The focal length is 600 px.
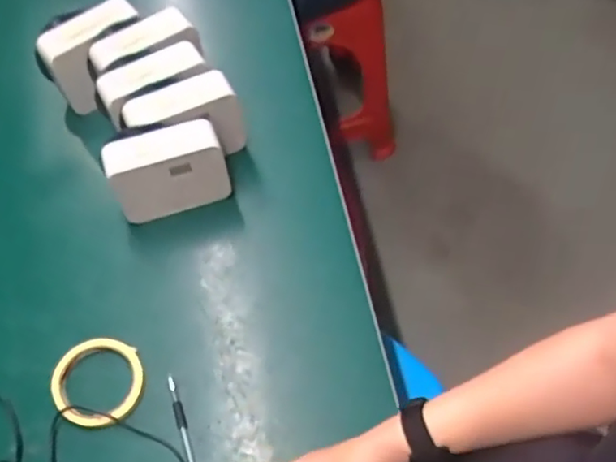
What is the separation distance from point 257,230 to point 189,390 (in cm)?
21.4

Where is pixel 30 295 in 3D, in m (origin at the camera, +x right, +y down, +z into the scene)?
(-0.309, 0.073, 0.665)

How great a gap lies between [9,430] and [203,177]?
0.335 metres

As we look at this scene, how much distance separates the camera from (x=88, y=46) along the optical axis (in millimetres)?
732

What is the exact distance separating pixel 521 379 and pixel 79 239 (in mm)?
520

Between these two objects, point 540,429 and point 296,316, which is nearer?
point 540,429

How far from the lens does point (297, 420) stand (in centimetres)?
60.1

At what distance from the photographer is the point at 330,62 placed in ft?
5.621

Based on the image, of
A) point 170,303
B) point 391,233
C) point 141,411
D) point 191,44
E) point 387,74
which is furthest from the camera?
point 391,233

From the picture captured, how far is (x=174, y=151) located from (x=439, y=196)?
1276 mm

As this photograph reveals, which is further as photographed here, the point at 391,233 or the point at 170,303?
the point at 391,233

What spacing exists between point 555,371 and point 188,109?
475 mm

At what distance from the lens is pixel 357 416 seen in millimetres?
604

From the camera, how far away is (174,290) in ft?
2.207

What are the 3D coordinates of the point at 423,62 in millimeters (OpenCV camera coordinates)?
(287, -411, 1547)

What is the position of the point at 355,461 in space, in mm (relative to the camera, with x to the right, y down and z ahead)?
(41, 197, 489)

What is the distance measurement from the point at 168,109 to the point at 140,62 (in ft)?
0.223

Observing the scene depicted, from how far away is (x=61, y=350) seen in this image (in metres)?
0.626

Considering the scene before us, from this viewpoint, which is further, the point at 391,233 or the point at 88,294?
the point at 391,233

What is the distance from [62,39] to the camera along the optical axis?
0.736m

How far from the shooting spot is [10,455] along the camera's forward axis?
577mm

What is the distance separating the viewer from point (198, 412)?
0.602 m

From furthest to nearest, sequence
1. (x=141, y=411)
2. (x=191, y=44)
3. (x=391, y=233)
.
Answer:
(x=391, y=233), (x=191, y=44), (x=141, y=411)
